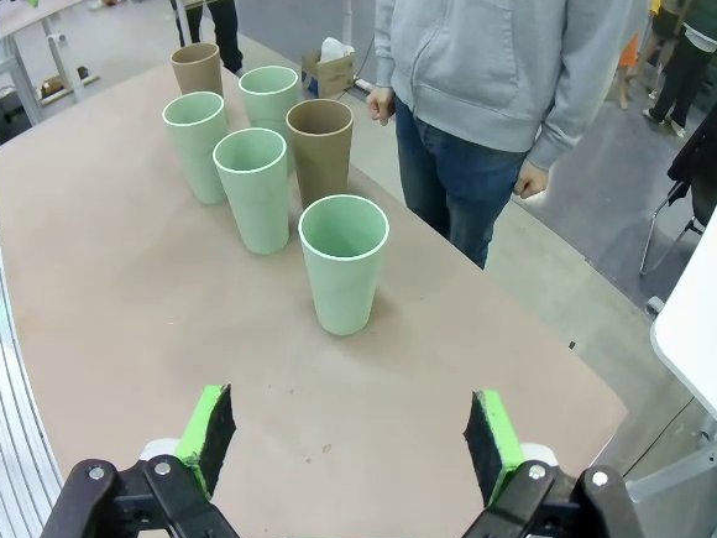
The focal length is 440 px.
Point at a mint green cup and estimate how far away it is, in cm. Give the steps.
Position in the image: (344, 230)
Edge pixels: (308, 271), (382, 256)
Size in the image = sqrt((382 - 308)^2 + (271 - 256)^2) = 76 px
Real size ≈ 7.7 cm
Depth = focal length * real size / size in the image = 440 * 7.7 / 76 = 44.6 cm
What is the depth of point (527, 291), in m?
1.67
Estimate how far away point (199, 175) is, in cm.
64.2
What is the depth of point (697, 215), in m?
1.31
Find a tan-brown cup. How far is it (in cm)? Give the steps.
Position in the image: (317, 141)
Edge pixels: (294, 155), (351, 147)
Size in the image = sqrt((351 - 294)^2 + (155 - 147)^2) = 58 px
Real size ≈ 7.4 cm
Depth = focal length * real size / size in the image = 440 * 7.4 / 58 = 56.1 cm
